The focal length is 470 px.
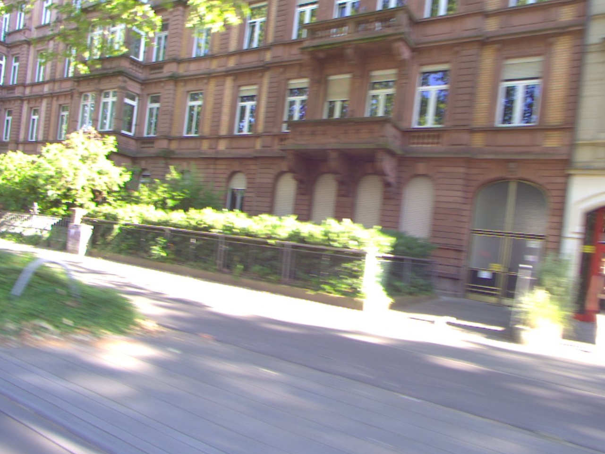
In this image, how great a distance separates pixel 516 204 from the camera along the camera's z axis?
578 inches

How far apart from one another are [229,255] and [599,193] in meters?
10.8

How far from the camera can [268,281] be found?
39.6 ft

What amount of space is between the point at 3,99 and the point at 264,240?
30311mm

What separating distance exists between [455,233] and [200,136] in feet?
43.1

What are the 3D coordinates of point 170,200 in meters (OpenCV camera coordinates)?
(-4.71, -0.89, 17.01)

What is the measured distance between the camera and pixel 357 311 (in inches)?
407

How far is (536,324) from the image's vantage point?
28.5 ft

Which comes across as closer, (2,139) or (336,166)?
(336,166)

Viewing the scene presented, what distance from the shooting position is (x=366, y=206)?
1743cm

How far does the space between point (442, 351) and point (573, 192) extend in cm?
914

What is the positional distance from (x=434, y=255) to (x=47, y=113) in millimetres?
26784

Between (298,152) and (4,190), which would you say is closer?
(298,152)

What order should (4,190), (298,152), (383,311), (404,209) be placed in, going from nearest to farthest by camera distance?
(383,311), (404,209), (298,152), (4,190)

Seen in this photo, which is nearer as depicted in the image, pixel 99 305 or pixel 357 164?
pixel 99 305

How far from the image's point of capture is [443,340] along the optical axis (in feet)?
26.4

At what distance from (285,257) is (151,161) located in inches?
575

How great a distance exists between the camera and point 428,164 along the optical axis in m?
16.0

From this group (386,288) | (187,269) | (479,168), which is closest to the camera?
(386,288)

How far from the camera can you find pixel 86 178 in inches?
766

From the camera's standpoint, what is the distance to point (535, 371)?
6.47 metres

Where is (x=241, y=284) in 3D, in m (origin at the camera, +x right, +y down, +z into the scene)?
(-1.62, 1.47, 12.44)

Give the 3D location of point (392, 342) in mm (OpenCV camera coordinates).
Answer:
(1455, 1802, 7381)
